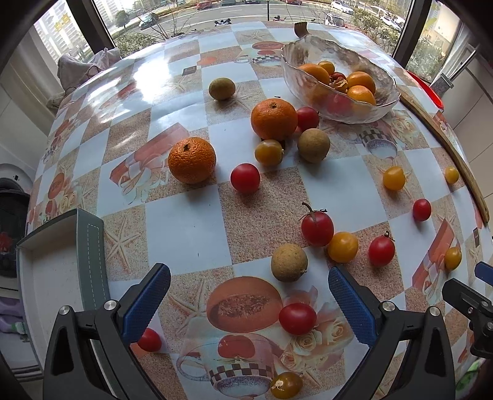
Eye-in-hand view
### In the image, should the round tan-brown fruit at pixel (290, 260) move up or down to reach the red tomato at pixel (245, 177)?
up

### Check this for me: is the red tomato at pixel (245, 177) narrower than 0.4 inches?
No

